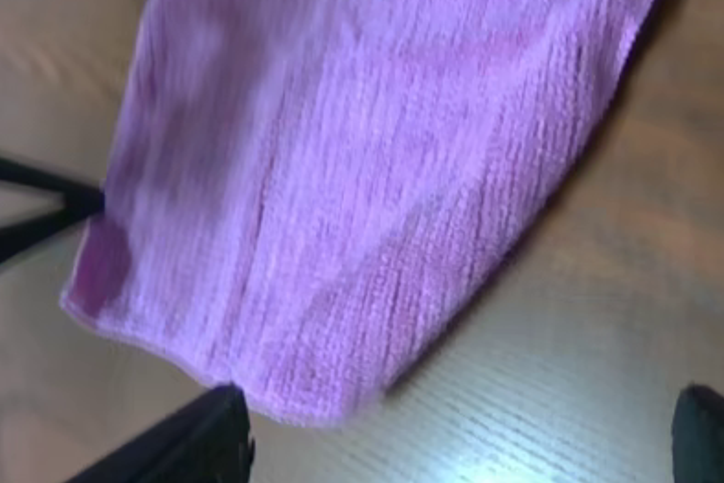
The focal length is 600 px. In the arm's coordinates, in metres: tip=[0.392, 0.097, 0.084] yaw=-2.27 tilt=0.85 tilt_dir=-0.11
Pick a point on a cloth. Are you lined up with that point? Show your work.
Cloth: pixel (392, 22)
Going straight down, the gripper lands at: (626, 401)
Offset right in the picture ≈ -0.085 m
Offset up in the picture ≈ 0.144 m
Picture right, in the arm's axes = (cos(yaw), sin(yaw)) = (cos(-2.27), sin(-2.27)) = (-0.644, -0.765)
Picture up, in the arm's axes = (-sin(yaw), cos(yaw)) = (0.765, -0.644)
Move = offset right × picture right + offset up × picture up = -0.085 × (-0.644, -0.765) + 0.144 × (0.765, -0.644) = (0.165, -0.028) m
Target = tip + move = (0.392, 0.097) + (0.165, -0.028) = (0.557, 0.069) m
Length of the move = √(0.165² + (-0.028)²) = 0.167 m
Lined up (within 0.02 m)? 0.167 ≥ 0.02, so no
